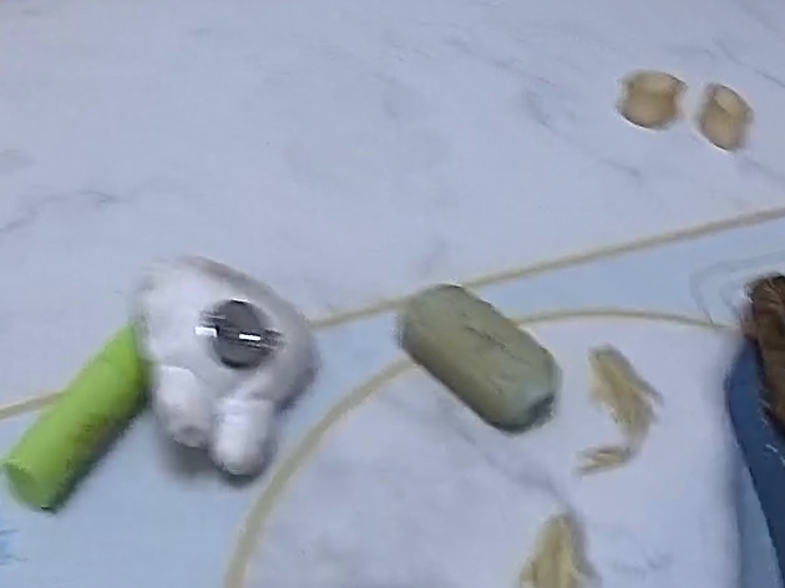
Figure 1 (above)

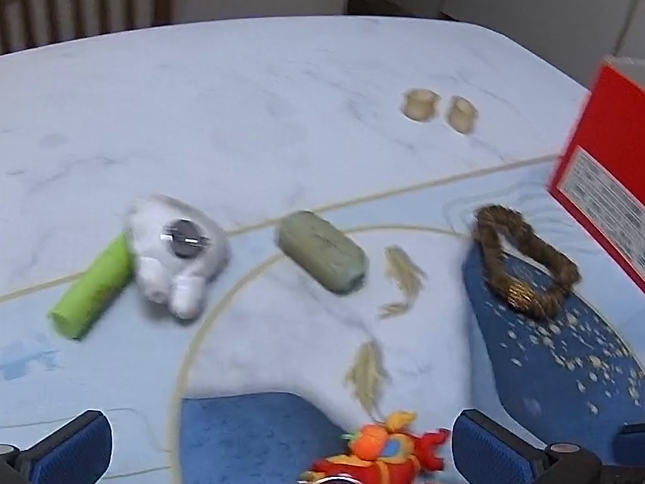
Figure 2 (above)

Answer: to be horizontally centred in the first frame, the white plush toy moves right.
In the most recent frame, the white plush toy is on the left.
